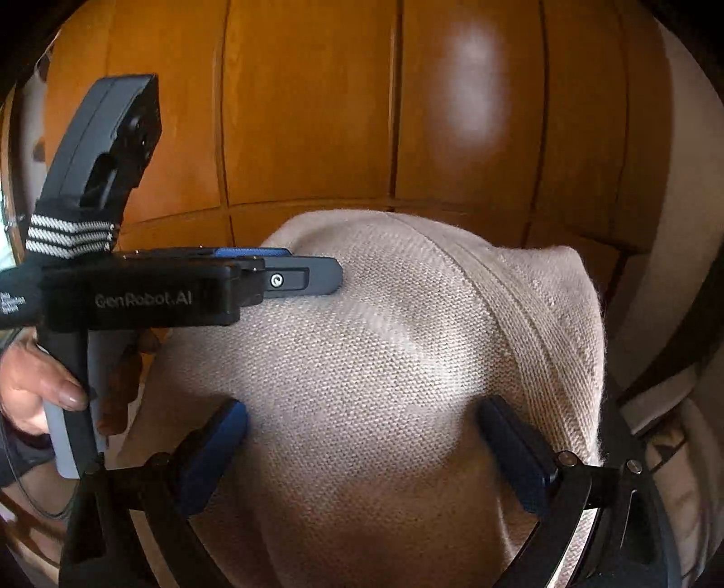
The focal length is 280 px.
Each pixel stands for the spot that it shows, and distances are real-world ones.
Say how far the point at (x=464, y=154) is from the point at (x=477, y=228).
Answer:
201 mm
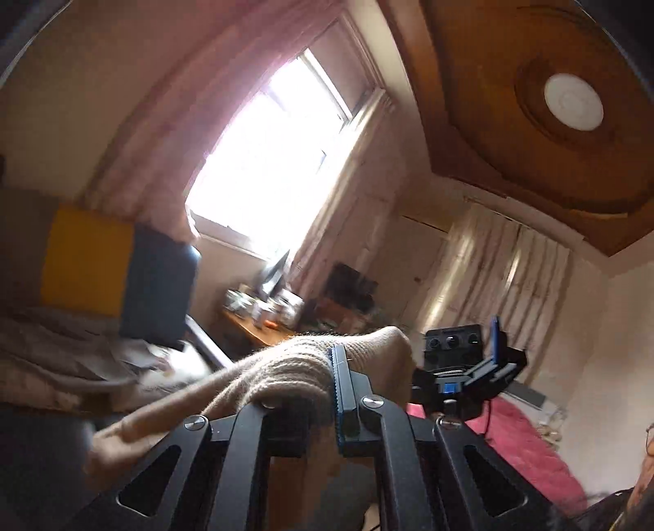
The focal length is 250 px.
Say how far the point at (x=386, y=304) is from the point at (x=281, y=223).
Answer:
1917 mm
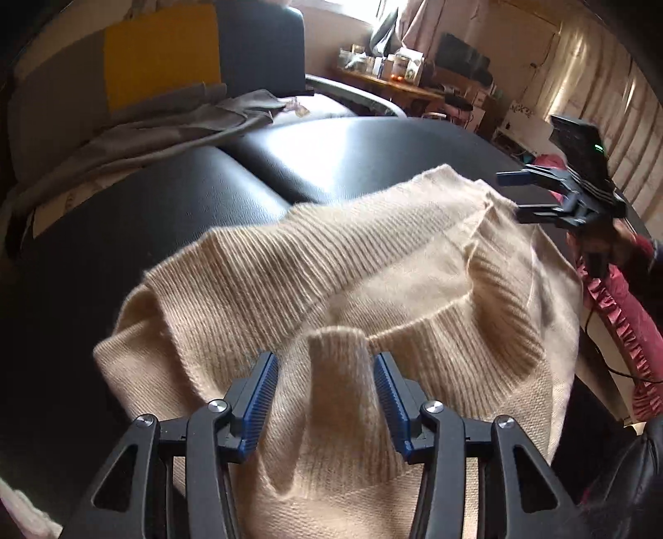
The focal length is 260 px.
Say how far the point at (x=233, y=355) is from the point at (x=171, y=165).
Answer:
338 mm
